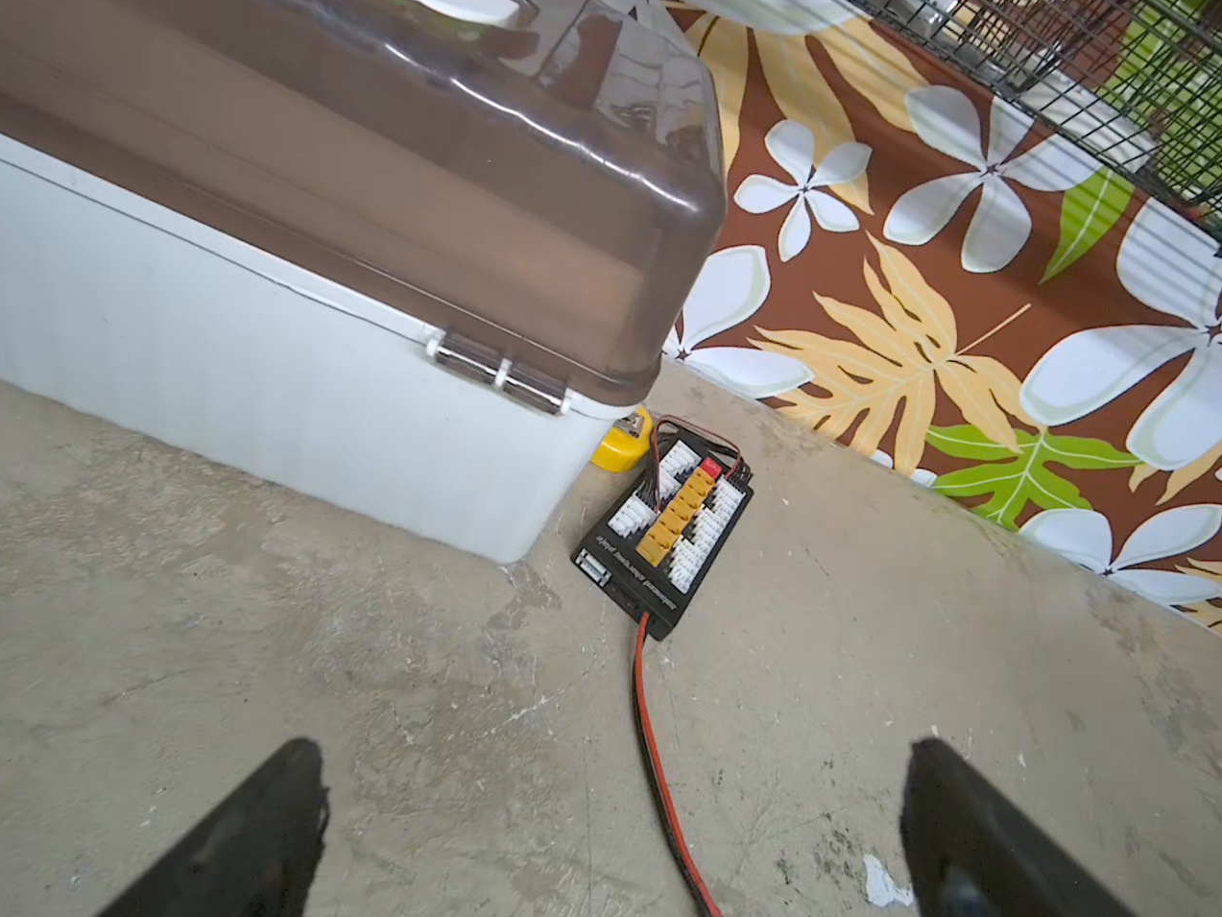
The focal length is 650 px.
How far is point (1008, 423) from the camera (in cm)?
58.4
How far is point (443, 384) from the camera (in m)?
0.25
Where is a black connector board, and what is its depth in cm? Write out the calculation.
Position in the image: (654, 542)
Edges: (627, 492), (711, 563)
Apparent size = sqrt((711 - 627)^2 + (563 - 492)^2) = 110 px
Actual size ≈ 6.5 cm
Depth = focal length * actual size / apparent size = 650 * 6.5 / 110 = 38.4 cm
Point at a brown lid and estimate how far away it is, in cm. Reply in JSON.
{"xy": [481, 166], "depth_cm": 20.6}
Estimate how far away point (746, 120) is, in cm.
46.7
